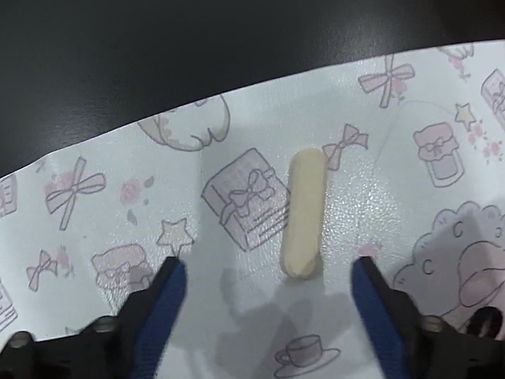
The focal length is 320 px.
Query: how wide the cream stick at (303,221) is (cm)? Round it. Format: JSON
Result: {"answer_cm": 2}
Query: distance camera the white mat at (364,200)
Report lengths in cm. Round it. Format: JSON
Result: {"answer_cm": 16}
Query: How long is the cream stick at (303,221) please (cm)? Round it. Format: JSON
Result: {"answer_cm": 7}
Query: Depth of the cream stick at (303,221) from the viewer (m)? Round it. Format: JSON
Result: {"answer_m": 0.15}
